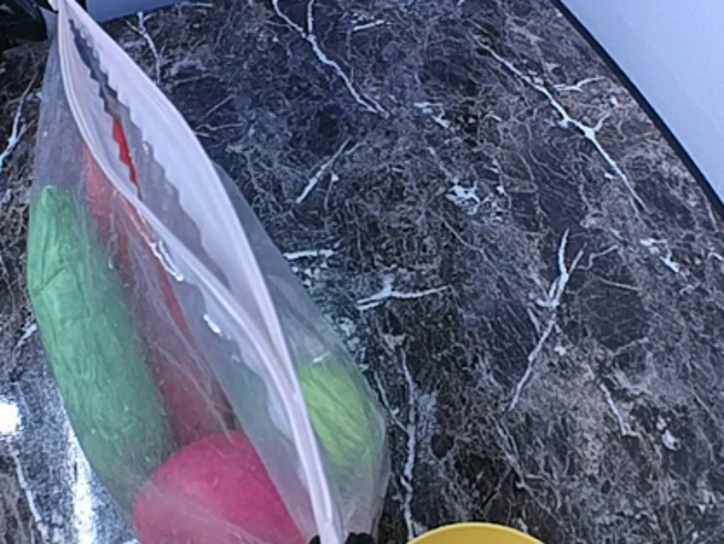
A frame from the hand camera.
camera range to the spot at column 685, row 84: 53.5 cm
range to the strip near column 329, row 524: 8.5 cm
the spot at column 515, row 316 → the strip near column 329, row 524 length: 37.6 cm
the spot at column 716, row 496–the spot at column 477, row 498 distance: 18.4 cm
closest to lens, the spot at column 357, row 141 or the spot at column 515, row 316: the spot at column 515, row 316
